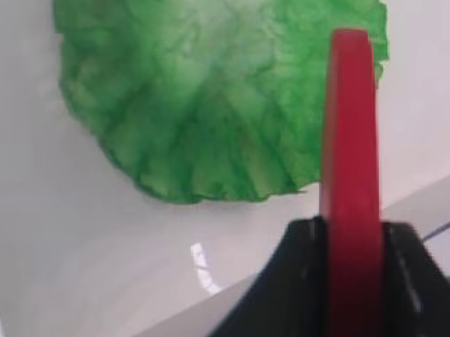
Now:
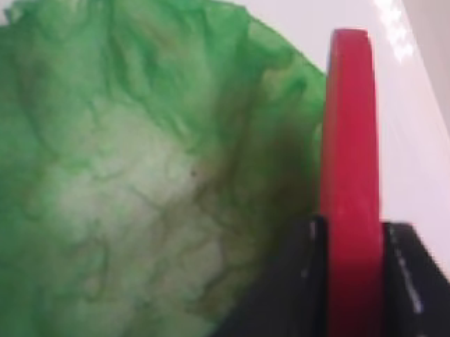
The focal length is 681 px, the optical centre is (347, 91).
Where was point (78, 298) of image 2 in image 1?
[178, 53]
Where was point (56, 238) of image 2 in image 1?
[169, 14]
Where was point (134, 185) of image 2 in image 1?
out of view
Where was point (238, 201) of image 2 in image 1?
[288, 19]
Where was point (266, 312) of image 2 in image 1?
on the gripper
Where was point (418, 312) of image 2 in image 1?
on the gripper
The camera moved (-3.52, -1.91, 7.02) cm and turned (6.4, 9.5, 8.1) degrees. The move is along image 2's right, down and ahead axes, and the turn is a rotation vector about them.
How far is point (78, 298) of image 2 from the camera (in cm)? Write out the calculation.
In image 1: (178, 53)
Lens distortion: small
Corrected for the turn = (178, 53) rotated by (-6.4, -9.5, -8.1) degrees = (53, 163)
Disparity in y = 163 − 298 = -135 px
Pixels from centre = 163 − 91 = 72 px
Depth = (focal length × move down − pixels from centre × move ahead) / disparity = (681 × (-1.91) − 72 × 7.02) / (-135) = (-1300.71 − 505.44) / (-135) = -1806.15 / (-135) = 13.4 cm
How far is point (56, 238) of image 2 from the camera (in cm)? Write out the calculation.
In image 1: (169, 14)
Lens distortion: small
Corrected for the turn = (169, 14) rotated by (-6.4, -9.5, -8.1) degrees = (39, 124)
Disparity in y = 124 − 238 = -114 px
Pixels from centre = 124 − 91 = 33 px
Depth = (focal length × move down − pixels from centre × move ahead) / disparity = (681 × (-1.91) − 33 × 7.02) / (-114) = (-1300.71 − 231.66) / (-114) = -1532.37 / (-114) = 13.4 cm
